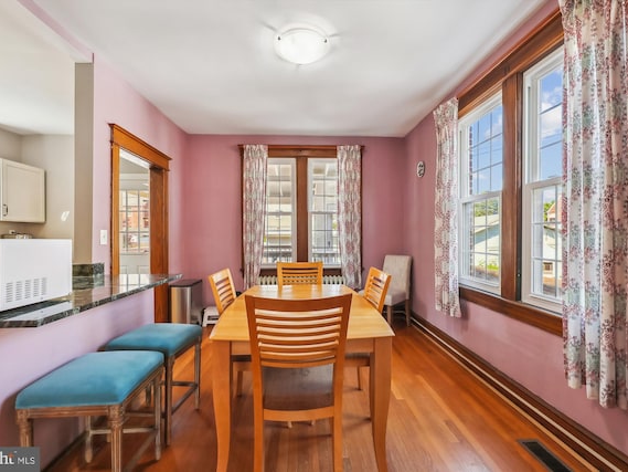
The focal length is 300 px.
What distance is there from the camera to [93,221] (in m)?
2.37

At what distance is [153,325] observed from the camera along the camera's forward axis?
2192 mm

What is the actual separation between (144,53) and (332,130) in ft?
8.08

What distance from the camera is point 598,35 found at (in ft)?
4.67

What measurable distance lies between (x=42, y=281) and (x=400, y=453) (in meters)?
2.04

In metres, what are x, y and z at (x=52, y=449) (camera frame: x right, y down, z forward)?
(-1.42, 1.15, 1.65)

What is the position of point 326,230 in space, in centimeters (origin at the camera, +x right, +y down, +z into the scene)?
(19, -9, 464)

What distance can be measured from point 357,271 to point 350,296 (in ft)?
10.7

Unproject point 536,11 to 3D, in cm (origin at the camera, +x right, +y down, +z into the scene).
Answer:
(145, -146, 194)

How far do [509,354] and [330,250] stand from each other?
2768 mm

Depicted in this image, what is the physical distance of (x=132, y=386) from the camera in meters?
1.45

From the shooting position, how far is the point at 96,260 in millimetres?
2381

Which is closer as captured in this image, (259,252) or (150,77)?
(150,77)

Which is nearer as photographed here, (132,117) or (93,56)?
(93,56)

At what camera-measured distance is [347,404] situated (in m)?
2.21

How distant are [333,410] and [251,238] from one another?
126 inches

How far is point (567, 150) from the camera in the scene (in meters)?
1.56

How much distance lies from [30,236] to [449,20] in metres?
5.47

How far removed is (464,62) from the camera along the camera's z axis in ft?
8.37

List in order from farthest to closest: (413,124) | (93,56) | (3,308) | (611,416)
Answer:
(413,124) → (93,56) → (611,416) → (3,308)

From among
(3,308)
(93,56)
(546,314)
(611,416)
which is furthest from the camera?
(93,56)

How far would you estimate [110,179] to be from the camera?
2.58 meters

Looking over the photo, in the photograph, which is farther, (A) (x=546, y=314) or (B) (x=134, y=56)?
(B) (x=134, y=56)
